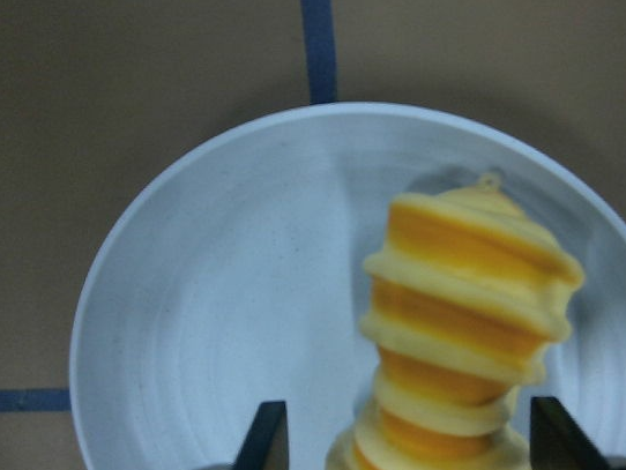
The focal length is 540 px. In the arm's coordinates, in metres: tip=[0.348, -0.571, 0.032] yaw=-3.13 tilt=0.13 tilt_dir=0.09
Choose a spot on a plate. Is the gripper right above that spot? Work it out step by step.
Plate: at (226, 297)
Spot straight below the gripper: (406, 422)
Offset right in the image ≈ -0.067 m
Offset up in the image ≈ 0.030 m
Image right, in the arm's axes = (cos(yaw), sin(yaw)) = (cos(-3.13), sin(-3.13)) = (-1.000, -0.012)
Image up, in the arm's axes = (-sin(yaw), cos(yaw)) = (0.012, -1.000)
Move = offset right × image right + offset up × image up = -0.067 × (-1.000, -0.012) + 0.030 × (0.012, -1.000) = (0.067, -0.029) m
Target = tip + move = (0.348, -0.571) + (0.067, -0.029) = (0.415, -0.600) m
Distance to move = √(0.067² + (-0.029)²) = 0.073 m
Lined up (within 0.02 m)? 0.073 ≥ 0.02, so no
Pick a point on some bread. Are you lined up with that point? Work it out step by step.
Bread: at (469, 297)
Spot straight below the gripper: (406, 422)
Offset right in the image ≈ 0.017 m
Offset up in the image ≈ 0.042 m
Image right, in the arm's axes = (cos(yaw), sin(yaw)) = (cos(-3.13), sin(-3.13)) = (-1.000, -0.012)
Image up, in the arm's axes = (-sin(yaw), cos(yaw)) = (0.012, -1.000)
Move = offset right × image right + offset up × image up = 0.017 × (-1.000, -0.012) + 0.042 × (0.012, -1.000) = (-0.016, -0.042) m
Target = tip + move = (0.348, -0.571) + (-0.016, -0.042) = (0.332, -0.613) m
Distance to move = √((-0.016)² + (-0.042)²) = 0.045 m
Lined up (within 0.02 m)? 0.045 ≥ 0.02, so no
